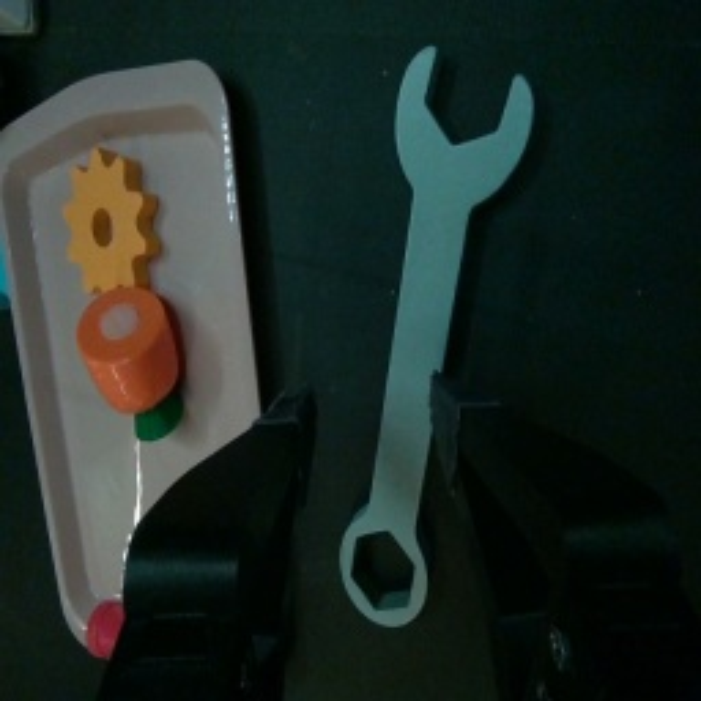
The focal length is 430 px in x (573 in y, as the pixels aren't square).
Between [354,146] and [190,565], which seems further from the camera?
[354,146]

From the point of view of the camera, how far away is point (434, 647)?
15.7 cm

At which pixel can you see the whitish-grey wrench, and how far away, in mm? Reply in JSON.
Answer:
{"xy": [425, 288], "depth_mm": 138}

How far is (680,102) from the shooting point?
10.9 centimetres

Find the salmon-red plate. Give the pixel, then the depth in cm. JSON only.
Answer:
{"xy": [56, 329], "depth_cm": 22.0}

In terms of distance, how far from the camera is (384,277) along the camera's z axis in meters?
0.147

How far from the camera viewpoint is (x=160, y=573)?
70mm

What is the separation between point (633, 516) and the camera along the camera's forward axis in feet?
0.236

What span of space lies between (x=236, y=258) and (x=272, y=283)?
1.5 centimetres

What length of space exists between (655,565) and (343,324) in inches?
4.16

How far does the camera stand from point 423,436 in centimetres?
14.5

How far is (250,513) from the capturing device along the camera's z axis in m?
0.077

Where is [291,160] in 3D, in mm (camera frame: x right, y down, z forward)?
(-22, -51, 156)

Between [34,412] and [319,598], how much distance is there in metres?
0.165

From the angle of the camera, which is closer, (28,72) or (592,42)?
(592,42)

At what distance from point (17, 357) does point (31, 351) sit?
1.38 inches

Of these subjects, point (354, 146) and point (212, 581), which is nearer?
point (212, 581)

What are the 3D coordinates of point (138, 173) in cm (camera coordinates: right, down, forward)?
(-9.2, -5.6, 18.4)

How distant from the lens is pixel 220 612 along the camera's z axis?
0.070 meters
